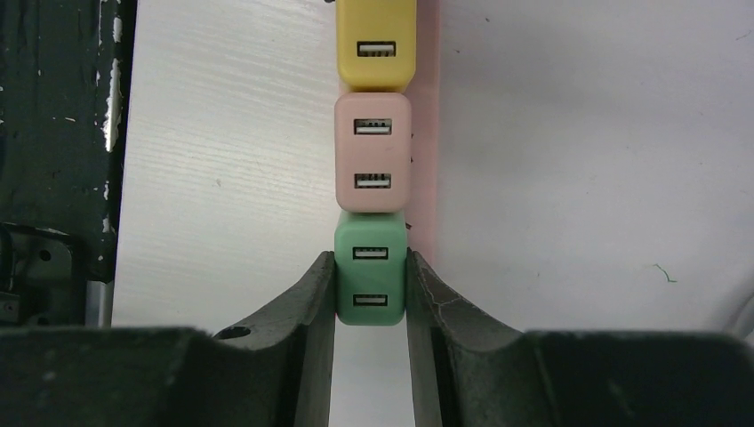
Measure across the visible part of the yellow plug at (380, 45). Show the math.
Actual size: about 2.4 cm
Edges: (337, 45), (415, 45)
Size in pixels = 415 - 337 = 78 px
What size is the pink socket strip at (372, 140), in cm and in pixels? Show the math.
Actual size: about 3.9 cm
Edges: (372, 92), (372, 212)
Size in pixels = 212 - 92 = 120 px
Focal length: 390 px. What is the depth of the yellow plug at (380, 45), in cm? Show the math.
Distance = focal length * actual size / size in pixels = 390 * 2.4 / 78 = 12.0 cm
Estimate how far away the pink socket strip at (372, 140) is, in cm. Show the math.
Distance = focal length * actual size / size in pixels = 390 * 3.9 / 120 = 12.7 cm
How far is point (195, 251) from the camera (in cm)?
21.6
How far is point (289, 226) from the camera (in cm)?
21.2
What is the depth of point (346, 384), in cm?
23.2
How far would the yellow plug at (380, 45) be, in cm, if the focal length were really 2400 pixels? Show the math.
Distance = focal length * actual size / size in pixels = 2400 * 2.4 / 78 = 73.8 cm
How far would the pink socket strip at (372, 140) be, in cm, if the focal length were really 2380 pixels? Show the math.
Distance = focal length * actual size / size in pixels = 2380 * 3.9 / 120 = 77.3 cm
